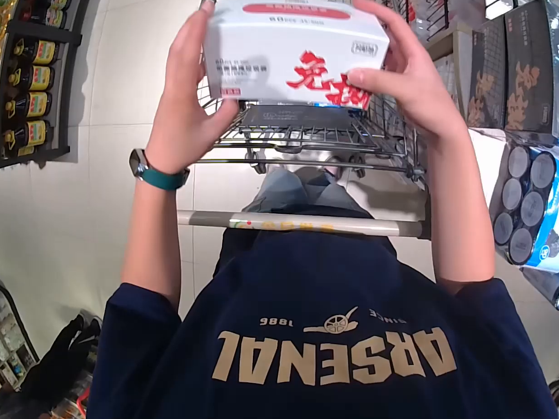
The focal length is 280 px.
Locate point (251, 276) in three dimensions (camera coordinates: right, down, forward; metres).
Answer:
(-0.036, 0.087, 0.356)

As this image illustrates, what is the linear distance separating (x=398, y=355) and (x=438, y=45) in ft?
1.606

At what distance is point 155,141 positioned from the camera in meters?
0.254

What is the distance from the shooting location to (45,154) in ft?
4.331

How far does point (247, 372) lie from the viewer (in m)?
0.198

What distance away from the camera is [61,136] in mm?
1317

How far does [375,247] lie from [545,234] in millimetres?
264

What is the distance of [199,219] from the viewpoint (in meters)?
0.462

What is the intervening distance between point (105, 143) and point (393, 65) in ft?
5.519

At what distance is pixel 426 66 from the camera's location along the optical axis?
0.219 meters

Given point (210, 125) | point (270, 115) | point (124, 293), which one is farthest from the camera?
point (270, 115)

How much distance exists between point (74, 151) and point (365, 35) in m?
1.865

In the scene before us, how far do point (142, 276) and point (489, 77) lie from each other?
0.502m

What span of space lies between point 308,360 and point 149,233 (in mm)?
214

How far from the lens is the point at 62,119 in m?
1.284

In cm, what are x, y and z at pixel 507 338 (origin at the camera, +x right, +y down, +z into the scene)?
(22.8, 12.4, 18.6)

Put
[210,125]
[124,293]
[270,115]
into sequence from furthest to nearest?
[270,115]
[124,293]
[210,125]

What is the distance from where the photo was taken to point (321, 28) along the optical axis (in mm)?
198

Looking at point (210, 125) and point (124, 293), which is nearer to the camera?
point (210, 125)

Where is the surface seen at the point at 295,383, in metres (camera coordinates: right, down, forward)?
(0.012, 0.134, 0.186)

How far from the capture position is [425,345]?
0.202 metres

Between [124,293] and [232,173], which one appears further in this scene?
[232,173]
